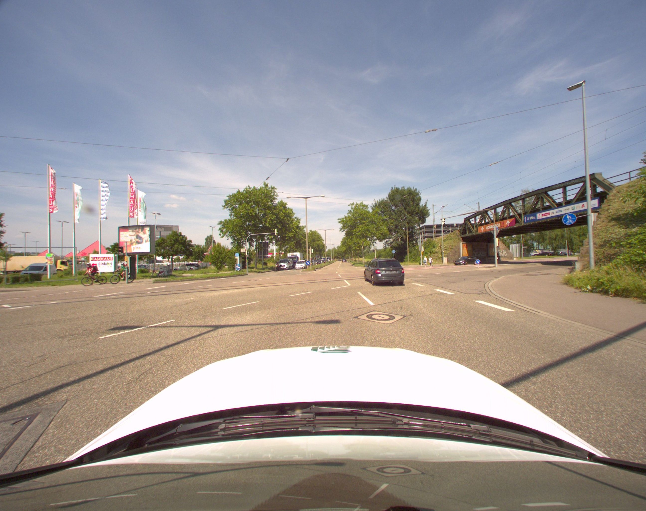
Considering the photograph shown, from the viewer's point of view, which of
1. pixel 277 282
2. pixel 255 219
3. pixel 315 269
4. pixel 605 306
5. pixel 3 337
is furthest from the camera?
pixel 255 219

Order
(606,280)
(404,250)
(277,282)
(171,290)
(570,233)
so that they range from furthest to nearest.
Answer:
(570,233) > (404,250) > (277,282) > (171,290) > (606,280)

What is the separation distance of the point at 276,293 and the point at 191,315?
174 inches

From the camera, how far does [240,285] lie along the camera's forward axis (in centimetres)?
1487

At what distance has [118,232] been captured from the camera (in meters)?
24.0

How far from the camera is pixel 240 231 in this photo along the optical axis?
3498 cm

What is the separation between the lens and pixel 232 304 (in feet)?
27.1

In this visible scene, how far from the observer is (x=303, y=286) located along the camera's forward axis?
45.2ft

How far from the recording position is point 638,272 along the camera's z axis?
7.37m

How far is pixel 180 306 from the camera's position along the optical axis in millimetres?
8285

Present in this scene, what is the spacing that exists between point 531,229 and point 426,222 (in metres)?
24.1

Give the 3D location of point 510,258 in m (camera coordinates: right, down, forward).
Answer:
(41.84, 0.99, 55.36)

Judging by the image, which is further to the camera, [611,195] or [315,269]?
[315,269]

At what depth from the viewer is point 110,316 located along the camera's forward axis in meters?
6.94

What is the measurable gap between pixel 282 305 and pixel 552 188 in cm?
3345

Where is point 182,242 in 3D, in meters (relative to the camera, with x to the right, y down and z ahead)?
(-24.68, -1.92, 41.16)

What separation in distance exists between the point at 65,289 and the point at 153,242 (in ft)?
25.6

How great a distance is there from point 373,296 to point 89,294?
602 inches

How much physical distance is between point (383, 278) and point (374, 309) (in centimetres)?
511

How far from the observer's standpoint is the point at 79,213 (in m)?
30.4

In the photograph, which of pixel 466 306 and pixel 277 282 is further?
pixel 277 282

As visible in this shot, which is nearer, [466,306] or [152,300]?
[466,306]

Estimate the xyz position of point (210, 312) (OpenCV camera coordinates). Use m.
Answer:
(-3.44, 1.70, 7.12)
